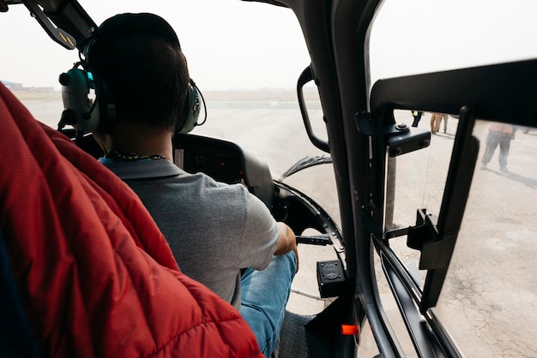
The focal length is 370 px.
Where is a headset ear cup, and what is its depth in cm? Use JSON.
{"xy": [78, 100], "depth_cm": 69.0}
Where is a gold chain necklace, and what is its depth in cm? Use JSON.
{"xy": [132, 156], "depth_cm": 61.6}
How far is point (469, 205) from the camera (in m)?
0.521
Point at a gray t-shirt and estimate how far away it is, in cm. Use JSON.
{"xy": [204, 223], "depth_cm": 58.3}
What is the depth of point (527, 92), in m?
0.376
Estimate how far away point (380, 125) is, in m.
0.689
